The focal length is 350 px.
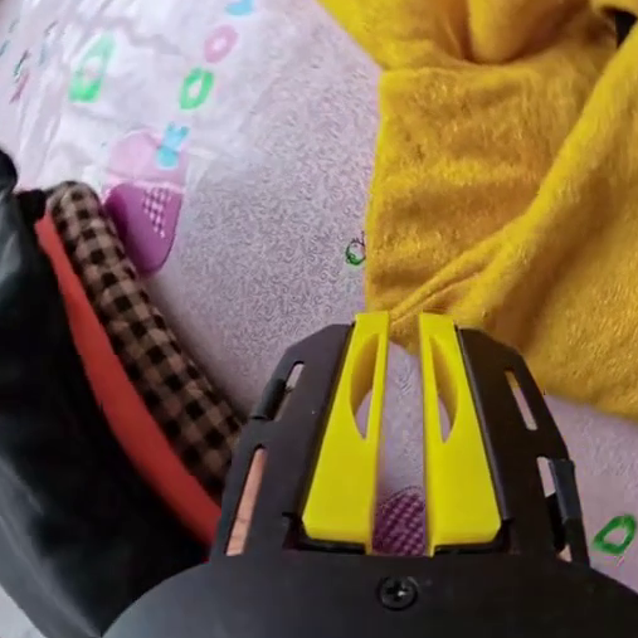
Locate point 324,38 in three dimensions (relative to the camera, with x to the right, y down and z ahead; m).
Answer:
(-0.007, -0.236, 0.247)

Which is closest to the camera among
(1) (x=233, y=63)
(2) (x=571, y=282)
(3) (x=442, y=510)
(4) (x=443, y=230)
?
(3) (x=442, y=510)

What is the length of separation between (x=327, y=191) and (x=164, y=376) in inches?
7.82

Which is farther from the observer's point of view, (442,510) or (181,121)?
(181,121)

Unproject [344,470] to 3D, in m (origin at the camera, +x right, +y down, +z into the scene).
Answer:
(0.005, 0.032, 0.072)

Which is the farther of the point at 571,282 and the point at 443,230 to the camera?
the point at 443,230

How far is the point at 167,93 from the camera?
31.8cm

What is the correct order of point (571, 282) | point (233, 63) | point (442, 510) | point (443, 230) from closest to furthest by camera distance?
point (442, 510), point (571, 282), point (443, 230), point (233, 63)

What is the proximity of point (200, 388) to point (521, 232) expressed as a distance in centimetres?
27.2

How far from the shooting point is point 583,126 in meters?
0.136

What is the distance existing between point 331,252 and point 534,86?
0.614 feet

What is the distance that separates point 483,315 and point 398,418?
12.7 centimetres

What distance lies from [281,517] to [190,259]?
11.98 inches

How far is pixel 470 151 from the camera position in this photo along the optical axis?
191 mm

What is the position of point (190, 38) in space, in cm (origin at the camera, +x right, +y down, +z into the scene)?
(-14.9, -29.0, 29.9)

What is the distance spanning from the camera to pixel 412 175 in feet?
0.692

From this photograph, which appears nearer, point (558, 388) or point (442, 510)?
point (442, 510)

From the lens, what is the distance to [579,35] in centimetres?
15.1

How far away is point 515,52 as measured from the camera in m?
0.172

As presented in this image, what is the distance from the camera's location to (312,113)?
262 mm

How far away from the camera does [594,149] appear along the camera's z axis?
13.3cm

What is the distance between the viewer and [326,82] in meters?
0.253

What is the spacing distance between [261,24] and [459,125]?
0.229 m
